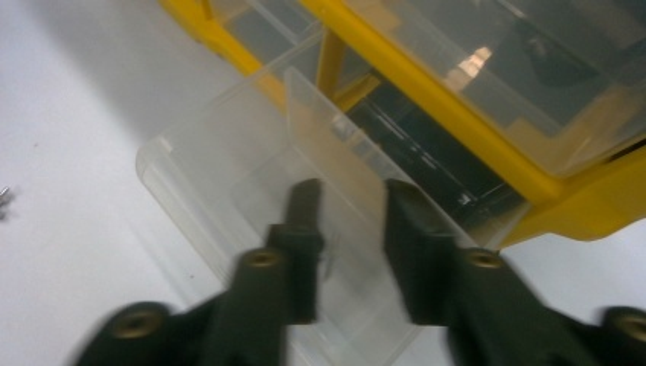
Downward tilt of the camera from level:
66 degrees
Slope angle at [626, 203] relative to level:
90 degrees
